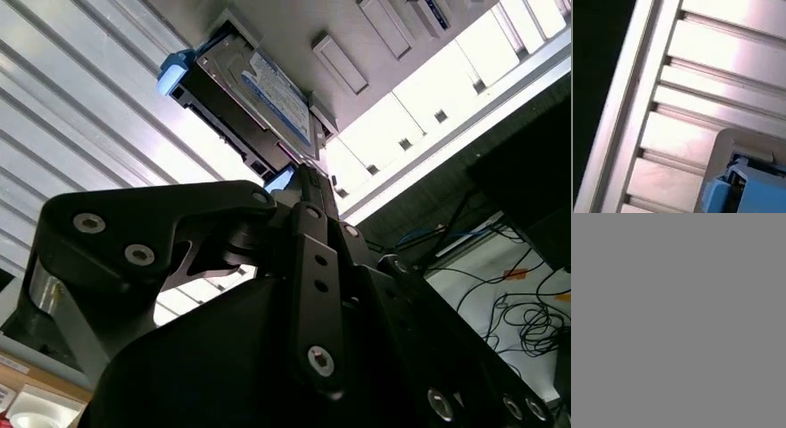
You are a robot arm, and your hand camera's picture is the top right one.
I want the depth gap: how far behind point column 657, row 136 is point column 603, row 76?
Approximately 33.8 in.
How far is point column 759, row 119 from me, looking through this camera?
Approximately 13.5 in.
Distance of point column 709, row 44 from the lens?
Approximately 13.9 in.
